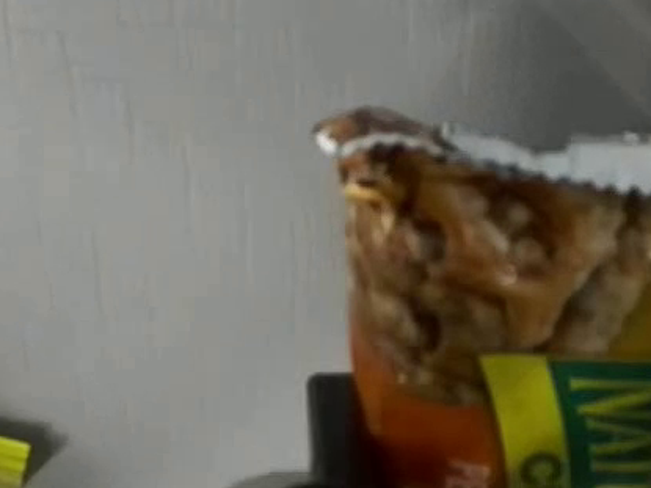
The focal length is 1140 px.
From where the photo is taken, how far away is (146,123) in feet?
0.575

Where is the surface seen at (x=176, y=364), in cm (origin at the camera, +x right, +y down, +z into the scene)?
(-2.6, 2.1, 20.1)

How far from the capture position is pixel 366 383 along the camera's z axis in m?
0.141

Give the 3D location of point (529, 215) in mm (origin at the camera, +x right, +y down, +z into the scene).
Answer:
(22, -3, 127)

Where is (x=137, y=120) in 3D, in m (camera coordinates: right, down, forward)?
(-0.029, -0.019, 0.175)

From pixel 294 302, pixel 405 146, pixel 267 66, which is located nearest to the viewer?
pixel 405 146

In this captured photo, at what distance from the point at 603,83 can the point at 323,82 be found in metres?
0.043

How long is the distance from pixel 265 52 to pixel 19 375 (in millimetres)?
74

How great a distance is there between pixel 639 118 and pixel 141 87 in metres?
0.077

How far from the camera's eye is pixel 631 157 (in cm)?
13.1

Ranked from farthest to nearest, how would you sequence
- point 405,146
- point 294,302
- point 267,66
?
point 294,302, point 267,66, point 405,146

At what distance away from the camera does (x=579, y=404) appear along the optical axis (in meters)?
0.135

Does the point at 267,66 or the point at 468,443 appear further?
the point at 267,66

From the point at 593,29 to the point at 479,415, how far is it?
0.213 feet

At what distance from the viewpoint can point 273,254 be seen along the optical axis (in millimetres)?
190

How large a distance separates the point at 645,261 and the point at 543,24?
55mm

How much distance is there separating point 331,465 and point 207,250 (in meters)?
0.062

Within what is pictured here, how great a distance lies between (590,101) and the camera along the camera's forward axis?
0.590 ft

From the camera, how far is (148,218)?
18.4 centimetres

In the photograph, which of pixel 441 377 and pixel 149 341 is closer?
pixel 441 377

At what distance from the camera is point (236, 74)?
17.2cm

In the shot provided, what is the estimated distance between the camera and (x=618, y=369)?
13.4cm

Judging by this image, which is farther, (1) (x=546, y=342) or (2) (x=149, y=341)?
(2) (x=149, y=341)
